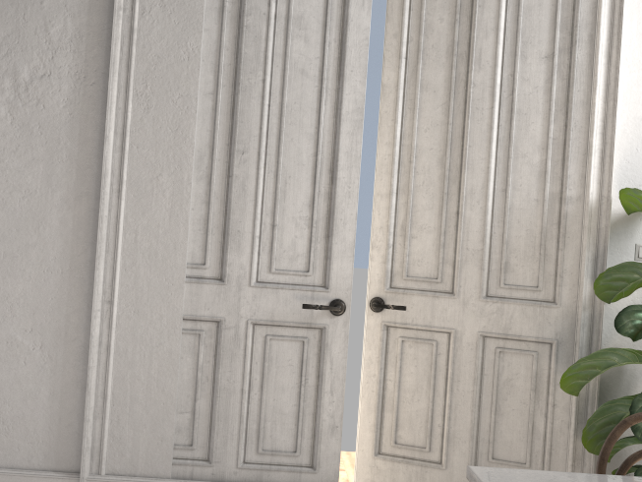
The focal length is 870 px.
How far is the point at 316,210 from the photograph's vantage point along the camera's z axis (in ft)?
13.6

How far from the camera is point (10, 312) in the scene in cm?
402

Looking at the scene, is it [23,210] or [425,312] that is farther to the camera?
[425,312]

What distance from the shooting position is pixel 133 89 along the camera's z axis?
13.3 feet

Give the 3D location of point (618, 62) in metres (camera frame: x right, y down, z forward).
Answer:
(1.40, -0.84, 4.13)

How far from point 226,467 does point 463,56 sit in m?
2.33

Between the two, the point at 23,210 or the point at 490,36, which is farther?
the point at 490,36

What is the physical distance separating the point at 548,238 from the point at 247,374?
5.20 feet

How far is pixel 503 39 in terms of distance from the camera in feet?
14.3

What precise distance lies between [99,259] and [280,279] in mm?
848

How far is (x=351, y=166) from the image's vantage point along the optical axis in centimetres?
413

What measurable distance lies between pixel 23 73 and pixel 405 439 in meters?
2.59

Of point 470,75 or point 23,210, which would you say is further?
point 470,75

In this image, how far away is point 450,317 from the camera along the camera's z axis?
4.39 metres

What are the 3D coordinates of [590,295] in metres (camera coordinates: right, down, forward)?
(1.27, 0.26, 4.17)

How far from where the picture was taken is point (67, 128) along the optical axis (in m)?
4.03

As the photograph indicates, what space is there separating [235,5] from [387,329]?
5.86 feet

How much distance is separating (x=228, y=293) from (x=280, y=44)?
3.95 ft

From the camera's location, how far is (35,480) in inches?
158

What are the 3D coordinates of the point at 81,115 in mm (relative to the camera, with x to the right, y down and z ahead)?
(-1122, -586, 4033)

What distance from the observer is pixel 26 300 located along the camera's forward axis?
4.02m
